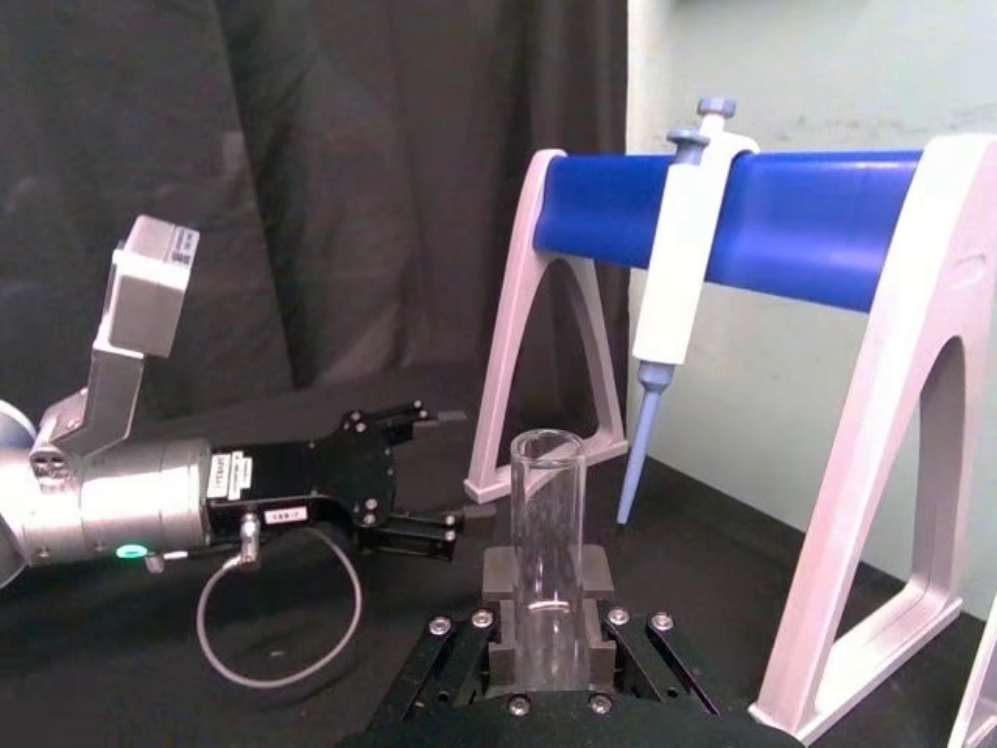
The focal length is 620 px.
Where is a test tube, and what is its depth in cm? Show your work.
Position in the image: (549, 458)
Opposite edges: (515, 561), (579, 559)
Span in the image = sqrt((579 - 515)^2 + (561 - 559)^2) = 64 px
Physical span: about 1.5 cm
Distance = focal length * physical span / span in the image = 620 * 1.5 / 64 = 14.5 cm
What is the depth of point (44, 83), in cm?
54.8
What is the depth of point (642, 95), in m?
0.837
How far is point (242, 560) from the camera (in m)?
0.297
